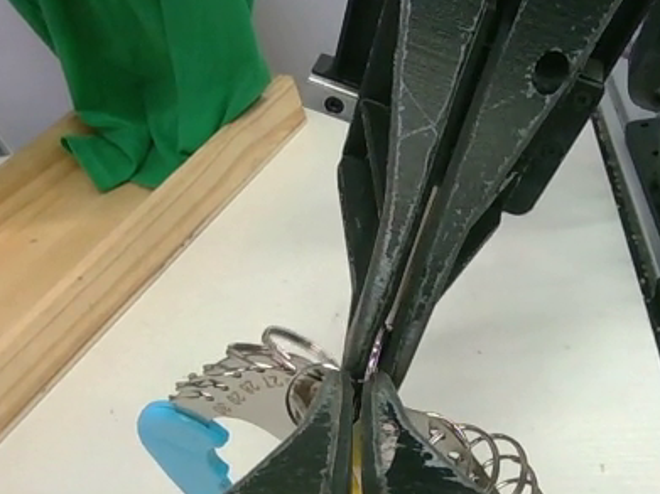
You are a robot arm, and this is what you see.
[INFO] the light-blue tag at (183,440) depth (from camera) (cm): 19.9
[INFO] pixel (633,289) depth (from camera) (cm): 41.8
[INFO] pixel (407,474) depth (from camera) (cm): 8.5
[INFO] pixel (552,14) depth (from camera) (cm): 13.8
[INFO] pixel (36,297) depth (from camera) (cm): 57.1
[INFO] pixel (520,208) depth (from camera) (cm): 20.1
